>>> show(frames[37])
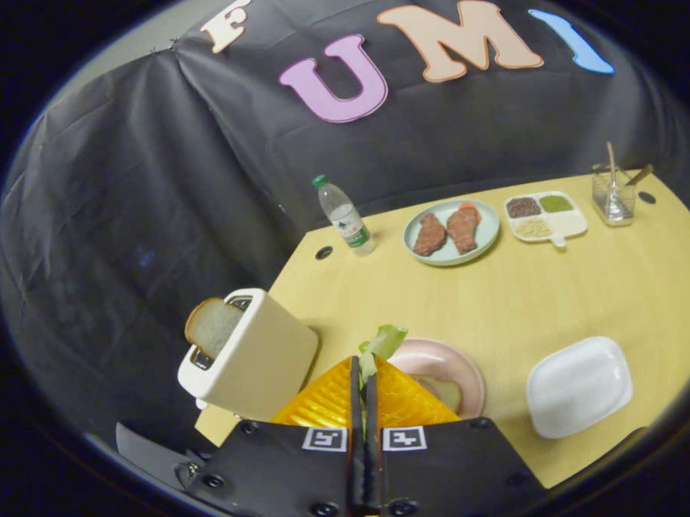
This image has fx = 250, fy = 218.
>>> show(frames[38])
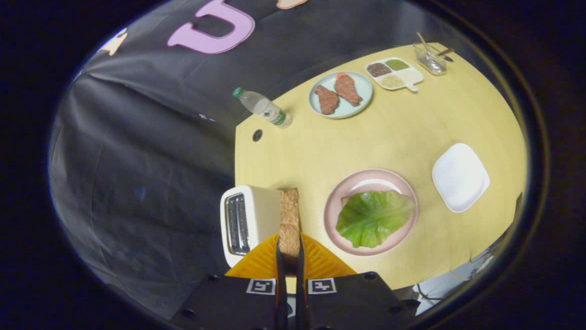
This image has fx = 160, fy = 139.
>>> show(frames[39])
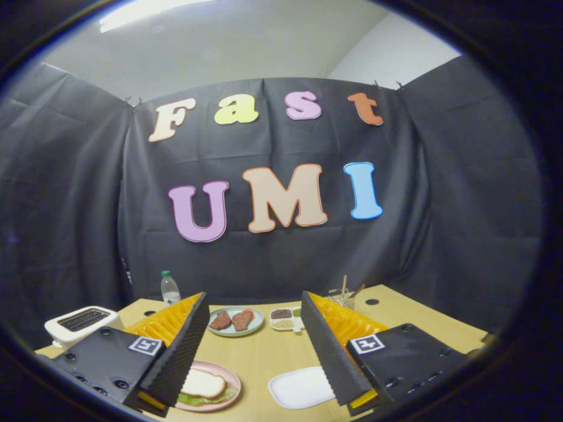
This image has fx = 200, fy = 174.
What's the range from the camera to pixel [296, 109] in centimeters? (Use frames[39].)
96.5 cm
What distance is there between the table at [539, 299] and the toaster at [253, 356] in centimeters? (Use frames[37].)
42.8 cm
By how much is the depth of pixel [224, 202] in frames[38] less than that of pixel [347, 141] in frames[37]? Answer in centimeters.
32.2 cm
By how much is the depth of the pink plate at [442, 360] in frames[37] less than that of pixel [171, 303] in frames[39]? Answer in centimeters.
23.0 cm
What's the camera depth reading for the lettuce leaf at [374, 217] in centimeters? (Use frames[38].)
28.9 cm
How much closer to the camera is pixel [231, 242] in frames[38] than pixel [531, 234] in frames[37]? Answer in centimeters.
6.7 cm
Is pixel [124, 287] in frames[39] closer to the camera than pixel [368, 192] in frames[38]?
no
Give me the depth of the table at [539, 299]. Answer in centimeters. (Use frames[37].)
29.6 cm
